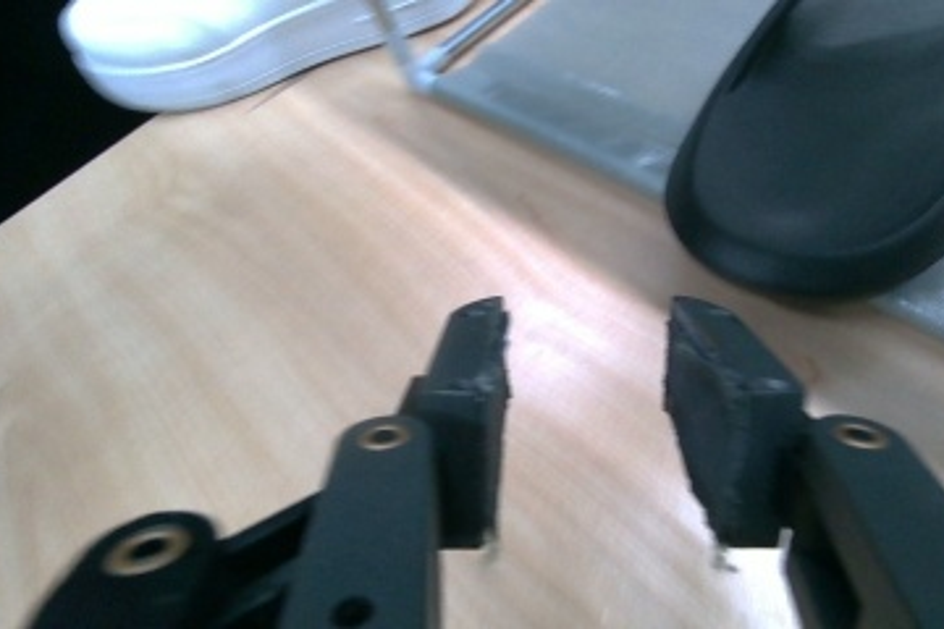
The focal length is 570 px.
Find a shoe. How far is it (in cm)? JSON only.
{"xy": [174, 56], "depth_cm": 34.0}
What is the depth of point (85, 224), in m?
0.326
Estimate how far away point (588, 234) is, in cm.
22.8
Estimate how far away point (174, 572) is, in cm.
5.3
